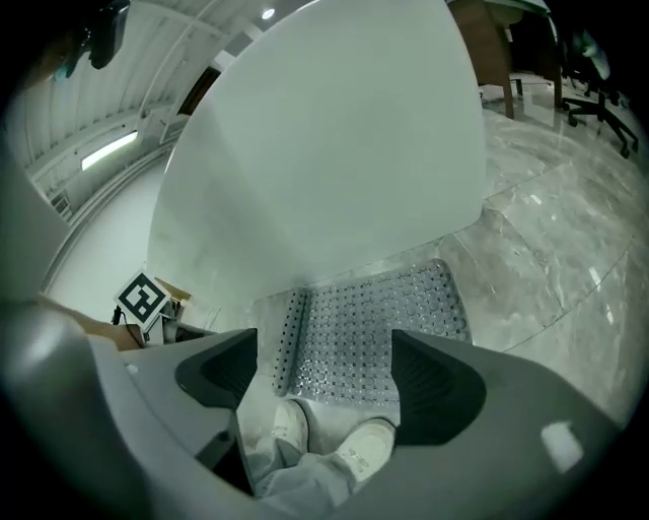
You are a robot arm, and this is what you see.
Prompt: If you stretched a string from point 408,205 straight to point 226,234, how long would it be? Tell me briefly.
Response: roughly 18.7 inches

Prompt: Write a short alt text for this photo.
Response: Fisheye view past an open gripper to a bumpy mat lying on a glossy tiled floor, with a person's shoes beside it.

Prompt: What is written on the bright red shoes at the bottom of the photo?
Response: The shoes at the bottom are not red; they look white or pale.

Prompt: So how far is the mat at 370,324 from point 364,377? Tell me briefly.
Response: Estimated: 5.3 inches.

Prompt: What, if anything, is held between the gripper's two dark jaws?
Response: Nothing; the gripper is empty

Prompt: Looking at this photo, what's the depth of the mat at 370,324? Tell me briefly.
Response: 14.8 inches, roughly.

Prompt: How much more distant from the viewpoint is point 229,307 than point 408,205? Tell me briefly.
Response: Around 22.4 inches, I think.

